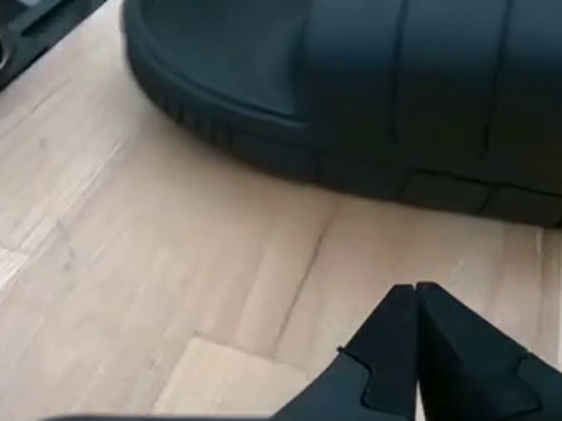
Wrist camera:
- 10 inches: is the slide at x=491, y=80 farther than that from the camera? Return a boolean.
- false
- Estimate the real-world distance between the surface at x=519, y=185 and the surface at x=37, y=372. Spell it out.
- five inches
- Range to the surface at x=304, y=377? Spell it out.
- five inches
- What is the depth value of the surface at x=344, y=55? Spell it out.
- five inches
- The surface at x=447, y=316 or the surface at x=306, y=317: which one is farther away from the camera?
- the surface at x=306, y=317
